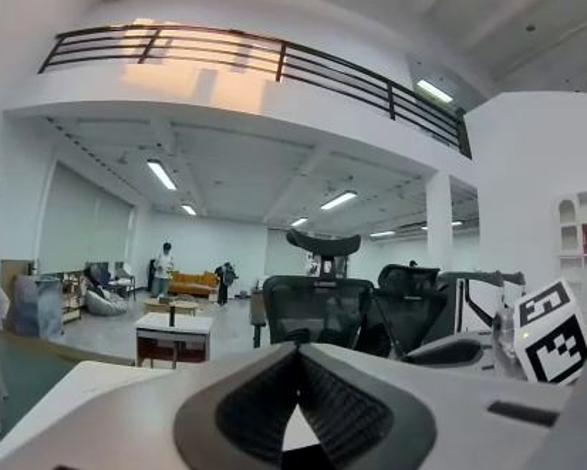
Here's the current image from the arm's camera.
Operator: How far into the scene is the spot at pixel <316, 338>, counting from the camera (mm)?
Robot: 1002
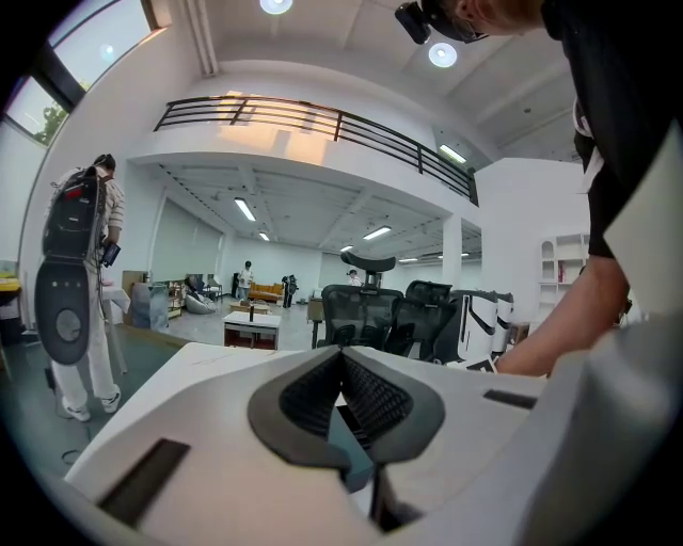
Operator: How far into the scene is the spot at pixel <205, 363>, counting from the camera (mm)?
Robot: 370
